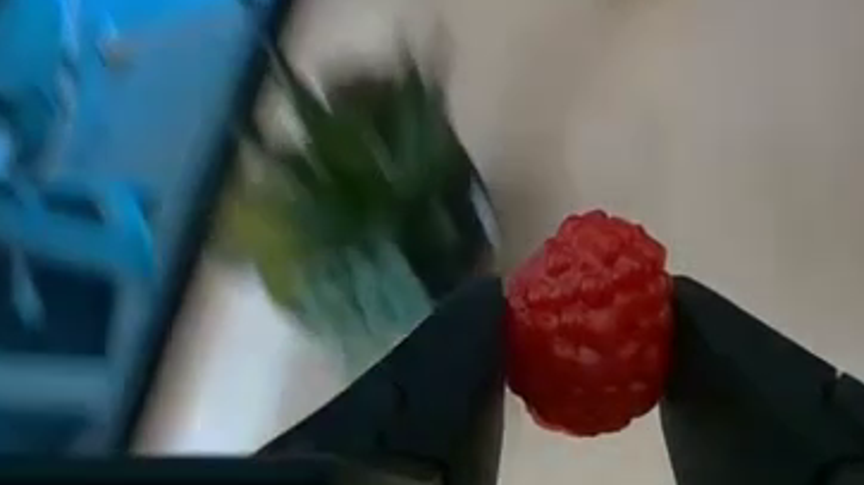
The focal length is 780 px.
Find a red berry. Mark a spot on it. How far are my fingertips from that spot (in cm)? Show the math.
Where the fingertips would meet: at (584, 315), depth ≈ 11.0 cm
Red berry: at (583, 323), depth ≈ 9.2 cm
Forward = object depth - fingertip depth = 9.2 - 11.0 = -1.8 cm
Right of the fingertips ≈ -0.2 cm
Down from the fingertips ≈ -0.2 cm
Straight-line distance = sqrt(forward^2 + right^2 + down^2) = sqrt((-1.8)^2 + (-0.2)^2 + (-0.2)^2) = 1.8 cm
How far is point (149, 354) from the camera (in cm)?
43.1
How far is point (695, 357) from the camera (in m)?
0.09
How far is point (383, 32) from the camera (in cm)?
46.3
